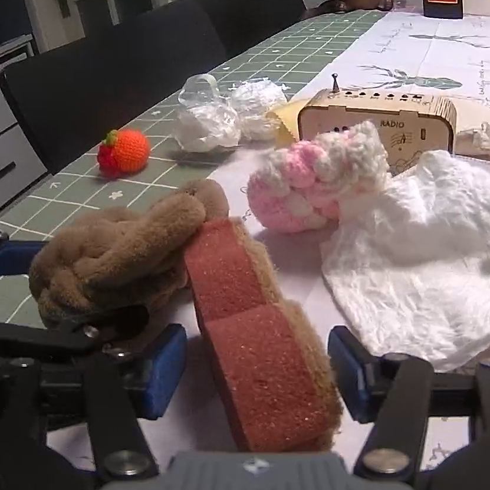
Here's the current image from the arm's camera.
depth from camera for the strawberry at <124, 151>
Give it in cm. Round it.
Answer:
40 cm
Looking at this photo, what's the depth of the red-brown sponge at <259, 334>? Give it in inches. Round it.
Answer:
6 in
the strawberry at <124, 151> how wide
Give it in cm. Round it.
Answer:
5 cm
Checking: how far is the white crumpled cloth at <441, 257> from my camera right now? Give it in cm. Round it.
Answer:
23 cm
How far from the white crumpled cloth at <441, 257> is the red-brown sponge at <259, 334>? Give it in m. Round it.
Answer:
0.13 m
